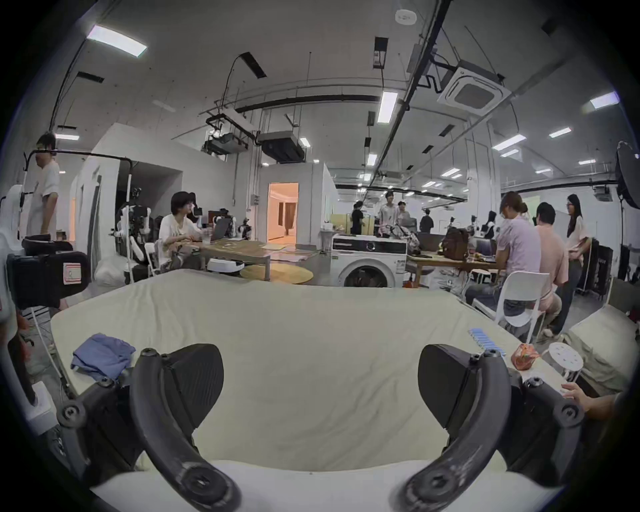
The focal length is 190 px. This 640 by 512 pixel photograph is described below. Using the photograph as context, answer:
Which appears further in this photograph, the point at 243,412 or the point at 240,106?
the point at 240,106

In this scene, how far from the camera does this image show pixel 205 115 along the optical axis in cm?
452.7

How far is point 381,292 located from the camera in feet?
3.528

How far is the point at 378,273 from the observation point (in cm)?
143.7

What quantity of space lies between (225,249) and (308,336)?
1045mm

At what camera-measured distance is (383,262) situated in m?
1.385

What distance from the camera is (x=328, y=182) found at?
22.812ft

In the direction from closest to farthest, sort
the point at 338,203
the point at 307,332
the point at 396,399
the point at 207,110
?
the point at 396,399
the point at 307,332
the point at 207,110
the point at 338,203

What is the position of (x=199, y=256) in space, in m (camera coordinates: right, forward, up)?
(-1.198, 1.640, -0.004)

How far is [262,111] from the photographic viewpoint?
4.939 meters

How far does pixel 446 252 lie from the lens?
4.457 ft

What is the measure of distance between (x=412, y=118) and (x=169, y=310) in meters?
7.937

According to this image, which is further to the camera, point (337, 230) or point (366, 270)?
point (337, 230)

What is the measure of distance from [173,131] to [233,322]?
8086 millimetres

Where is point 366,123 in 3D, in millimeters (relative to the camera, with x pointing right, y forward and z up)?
(1852, 6145, 5255)

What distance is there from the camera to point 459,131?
15.916 ft

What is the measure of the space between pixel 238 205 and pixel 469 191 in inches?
312.95

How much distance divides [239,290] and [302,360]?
662mm

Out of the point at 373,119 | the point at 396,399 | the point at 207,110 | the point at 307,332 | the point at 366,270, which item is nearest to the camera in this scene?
the point at 396,399

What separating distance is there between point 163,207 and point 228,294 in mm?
5155

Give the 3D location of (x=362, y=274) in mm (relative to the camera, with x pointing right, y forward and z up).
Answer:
(338, 1461, -145)

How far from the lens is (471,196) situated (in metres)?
4.894

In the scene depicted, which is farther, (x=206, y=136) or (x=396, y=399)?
(x=206, y=136)
